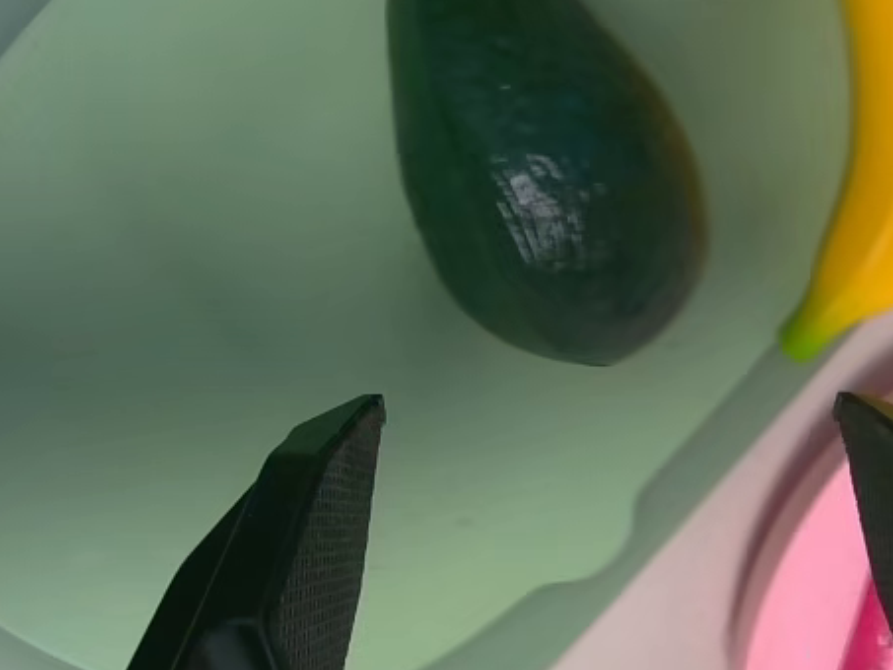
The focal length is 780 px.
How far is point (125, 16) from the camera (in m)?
0.152
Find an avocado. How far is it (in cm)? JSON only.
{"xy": [547, 166], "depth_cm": 15.1}
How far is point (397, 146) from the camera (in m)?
0.173
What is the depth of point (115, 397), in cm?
16.9
